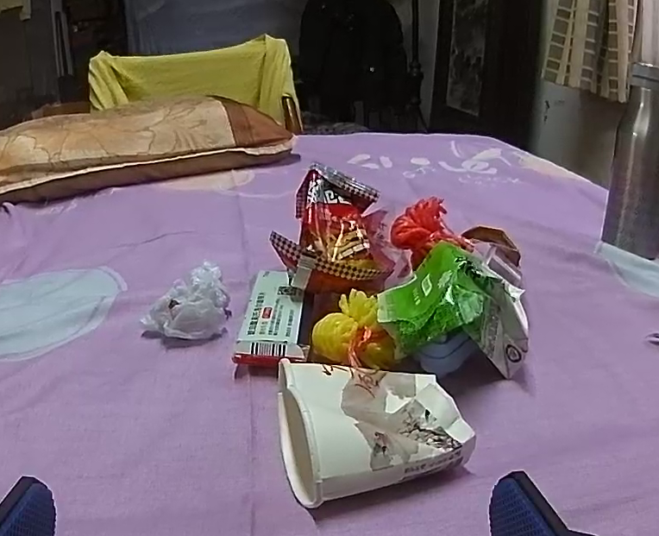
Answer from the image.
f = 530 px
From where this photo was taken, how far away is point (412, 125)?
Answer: Its depth is about 109in.
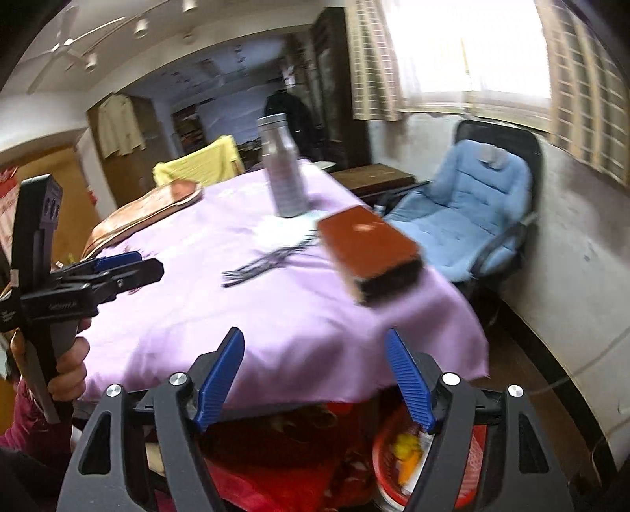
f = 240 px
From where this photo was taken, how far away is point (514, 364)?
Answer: Its depth is about 30in.
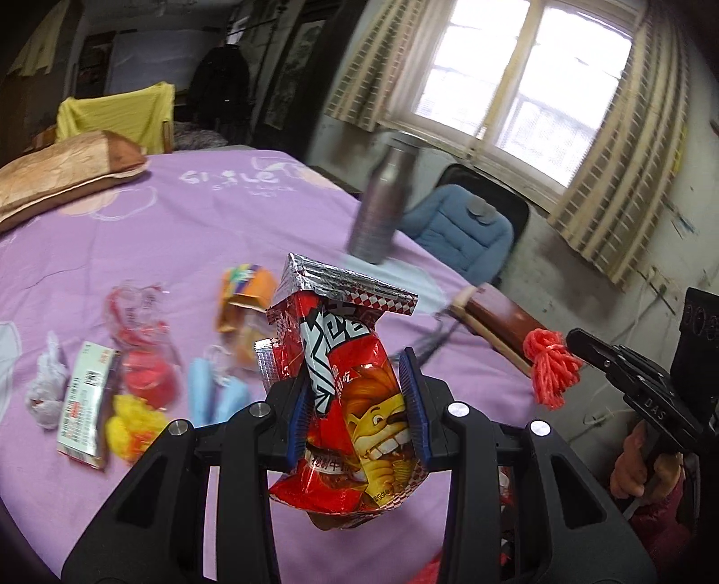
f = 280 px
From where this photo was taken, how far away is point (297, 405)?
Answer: Its depth is about 3in.
